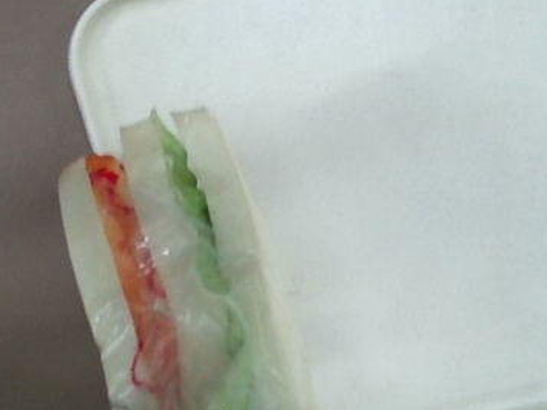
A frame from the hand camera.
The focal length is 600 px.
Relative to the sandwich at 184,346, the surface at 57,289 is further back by 182 millimeters.
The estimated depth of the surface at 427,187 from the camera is 303 millimeters.
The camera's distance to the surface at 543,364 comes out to 326 millimeters.
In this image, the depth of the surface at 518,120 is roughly 295 millimeters.
